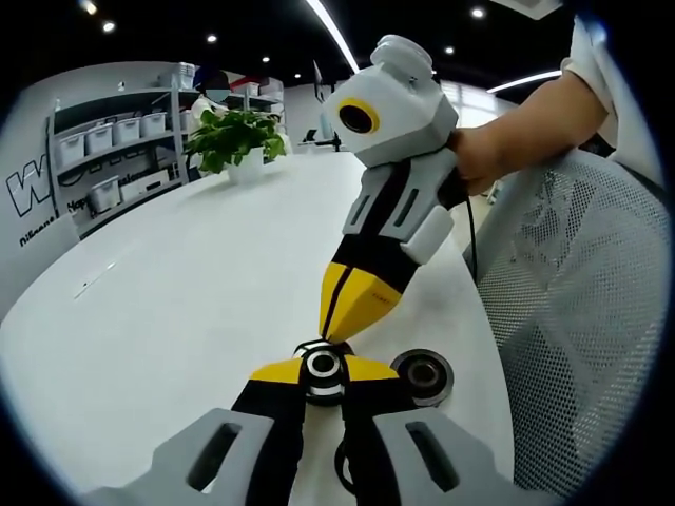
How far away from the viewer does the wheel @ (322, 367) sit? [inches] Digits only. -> 5.1
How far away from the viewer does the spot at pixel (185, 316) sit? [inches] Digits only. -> 7.0
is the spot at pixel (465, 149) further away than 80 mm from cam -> yes
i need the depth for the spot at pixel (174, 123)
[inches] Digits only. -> 63.0
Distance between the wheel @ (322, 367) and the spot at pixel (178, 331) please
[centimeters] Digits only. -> 13.9
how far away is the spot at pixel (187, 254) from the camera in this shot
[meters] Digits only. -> 0.289
